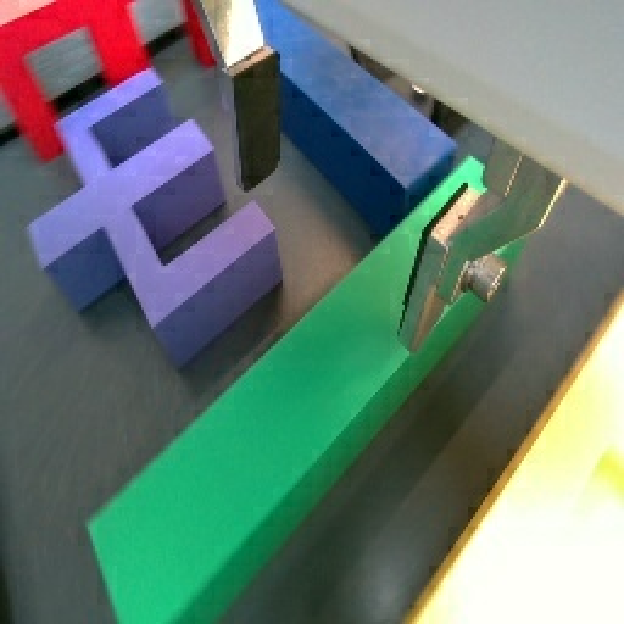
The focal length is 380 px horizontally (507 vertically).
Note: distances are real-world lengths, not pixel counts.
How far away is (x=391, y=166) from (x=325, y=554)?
13.5cm

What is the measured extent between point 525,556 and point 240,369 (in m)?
0.13

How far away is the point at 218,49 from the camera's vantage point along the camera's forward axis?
125mm

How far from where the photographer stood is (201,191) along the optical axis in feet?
0.74

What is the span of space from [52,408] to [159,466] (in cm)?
9.3

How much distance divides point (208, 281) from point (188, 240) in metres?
0.06

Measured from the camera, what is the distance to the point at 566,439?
0.353 feet

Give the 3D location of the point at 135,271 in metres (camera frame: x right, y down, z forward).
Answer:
(-0.081, -0.015, 0.181)

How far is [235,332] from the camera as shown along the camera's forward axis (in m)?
0.20

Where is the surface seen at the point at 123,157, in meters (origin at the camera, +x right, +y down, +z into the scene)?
(-0.125, -0.081, 0.261)

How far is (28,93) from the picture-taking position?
0.818ft

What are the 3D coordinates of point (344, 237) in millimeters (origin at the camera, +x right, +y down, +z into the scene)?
(23, -33, 219)

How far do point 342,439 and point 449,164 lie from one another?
12.5cm

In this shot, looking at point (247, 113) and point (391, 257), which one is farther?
point (391, 257)

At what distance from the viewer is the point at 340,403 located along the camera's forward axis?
5.38 inches

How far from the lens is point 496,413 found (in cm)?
16.7

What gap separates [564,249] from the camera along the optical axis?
202 mm

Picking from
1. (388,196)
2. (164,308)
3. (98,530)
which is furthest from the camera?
(388,196)

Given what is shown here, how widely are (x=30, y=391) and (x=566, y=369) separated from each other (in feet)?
0.86

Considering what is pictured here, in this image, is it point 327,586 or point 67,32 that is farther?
point 67,32

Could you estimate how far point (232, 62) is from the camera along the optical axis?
0.414ft

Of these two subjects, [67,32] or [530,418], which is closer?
[530,418]

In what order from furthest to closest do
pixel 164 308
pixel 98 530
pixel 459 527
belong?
pixel 164 308
pixel 459 527
pixel 98 530
